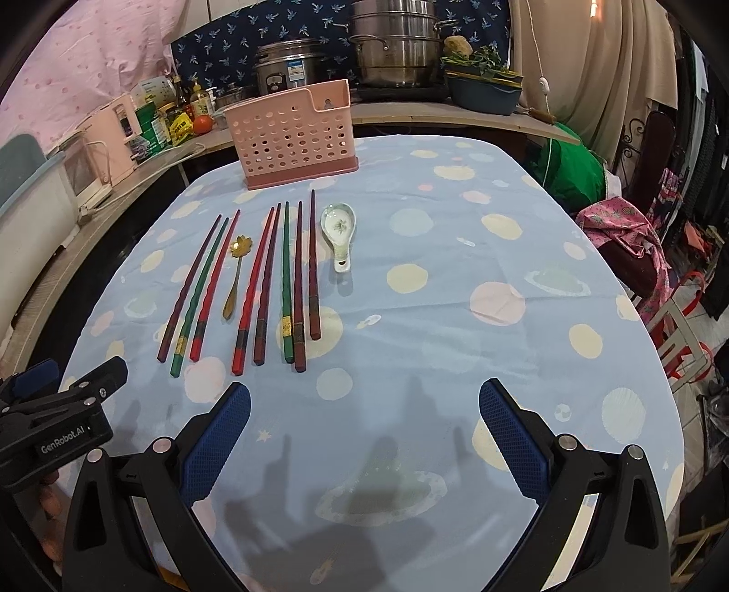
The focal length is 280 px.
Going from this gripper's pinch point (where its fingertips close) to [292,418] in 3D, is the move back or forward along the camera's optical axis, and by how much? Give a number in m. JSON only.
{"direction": "forward", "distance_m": 0.041}

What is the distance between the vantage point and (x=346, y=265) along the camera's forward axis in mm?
221

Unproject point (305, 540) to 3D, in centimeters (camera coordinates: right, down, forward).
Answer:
(-3.5, 13.4, 11.8)

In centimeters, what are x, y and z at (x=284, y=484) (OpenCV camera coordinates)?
(-5.0, 10.8, 14.1)

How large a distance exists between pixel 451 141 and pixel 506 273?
394 mm

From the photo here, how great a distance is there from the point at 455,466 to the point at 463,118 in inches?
27.17

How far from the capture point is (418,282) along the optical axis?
0.768ft

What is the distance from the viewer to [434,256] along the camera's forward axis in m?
0.252

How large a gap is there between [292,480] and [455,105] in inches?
36.43

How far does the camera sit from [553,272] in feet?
0.751

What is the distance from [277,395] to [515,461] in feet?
0.508

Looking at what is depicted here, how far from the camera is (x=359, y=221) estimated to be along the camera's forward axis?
29.9cm

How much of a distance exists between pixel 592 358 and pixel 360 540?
0.209 m

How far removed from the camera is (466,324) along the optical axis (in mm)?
202

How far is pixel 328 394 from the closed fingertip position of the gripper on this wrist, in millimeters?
61

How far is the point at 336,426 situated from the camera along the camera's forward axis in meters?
0.165

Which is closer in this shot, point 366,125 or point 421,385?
point 421,385

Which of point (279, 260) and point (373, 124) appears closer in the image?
point (279, 260)

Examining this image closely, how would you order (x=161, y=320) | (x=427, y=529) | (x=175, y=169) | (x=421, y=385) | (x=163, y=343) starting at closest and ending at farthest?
(x=427, y=529) → (x=421, y=385) → (x=163, y=343) → (x=161, y=320) → (x=175, y=169)

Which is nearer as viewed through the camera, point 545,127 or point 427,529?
point 427,529

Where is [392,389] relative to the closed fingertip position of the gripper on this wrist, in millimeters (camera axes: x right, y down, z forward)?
(15, 18, 49)

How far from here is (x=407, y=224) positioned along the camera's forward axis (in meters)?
0.286

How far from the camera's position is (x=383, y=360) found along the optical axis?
0.631 ft

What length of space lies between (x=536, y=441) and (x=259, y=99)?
445 millimetres

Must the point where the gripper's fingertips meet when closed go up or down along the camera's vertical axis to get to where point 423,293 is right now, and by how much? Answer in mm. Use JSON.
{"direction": "up", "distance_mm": 47}

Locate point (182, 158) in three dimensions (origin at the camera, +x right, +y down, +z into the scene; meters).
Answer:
(-0.458, -0.365, 0.519)

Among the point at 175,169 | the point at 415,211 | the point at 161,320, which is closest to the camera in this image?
the point at 161,320
